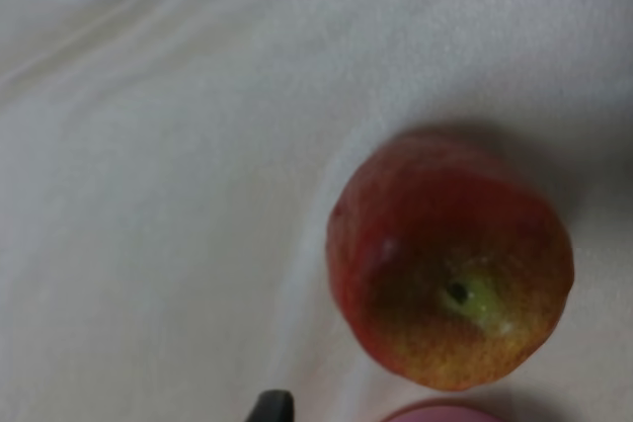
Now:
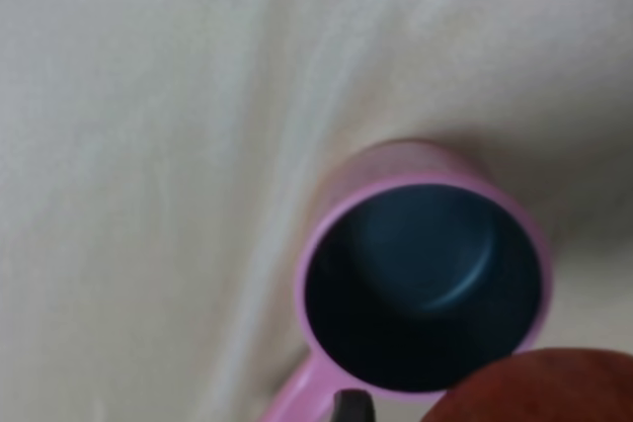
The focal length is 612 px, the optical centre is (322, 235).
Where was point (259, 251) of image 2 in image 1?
out of view
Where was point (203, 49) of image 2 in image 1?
[265, 318]
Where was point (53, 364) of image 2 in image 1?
out of view
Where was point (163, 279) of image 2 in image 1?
out of view
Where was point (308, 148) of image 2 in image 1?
[356, 400]
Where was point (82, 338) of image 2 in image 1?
out of view
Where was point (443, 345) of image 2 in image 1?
out of view
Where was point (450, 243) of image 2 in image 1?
out of view
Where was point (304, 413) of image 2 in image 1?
out of view
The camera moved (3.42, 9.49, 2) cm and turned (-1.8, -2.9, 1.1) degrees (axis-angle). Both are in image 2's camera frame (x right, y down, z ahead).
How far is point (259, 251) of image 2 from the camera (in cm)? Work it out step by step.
Same point in image 1: out of view, so can't triangulate
Depth by eye ≈ 25.8 cm
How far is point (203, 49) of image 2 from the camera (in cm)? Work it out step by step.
Same point in image 1: (265, 318)
Lens distortion: small
Corrected for the turn = (265, 318) rotated by (1.8, 2.9, -1.1) degrees = (298, 299)
Disparity in y = 299 - 49 = 250 px
Pixels from centre = 299 - 235 = 64 px
Depth = (focal length · move down - pixels from centre · move ahead) / disparity = (612 · 9.49 - 64 · 2) / 250 = (5807.88 - 128) / 250 = 5679.88 / 250 = 22.7 cm
